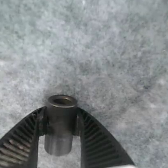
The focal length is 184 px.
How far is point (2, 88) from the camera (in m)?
0.116
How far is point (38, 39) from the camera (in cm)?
10.6
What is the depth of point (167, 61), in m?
0.111
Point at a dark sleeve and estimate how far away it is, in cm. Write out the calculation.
Position in the image: (59, 136)
Edge pixels: (54, 155), (63, 95)
Span in pixels = √((63 − 54)² + (155 − 95)²) = 61 px
Actual span ≈ 3.8 cm
Depth = focal length × actual span / span in pixels = 184 × 3.8 / 61 = 11.5 cm
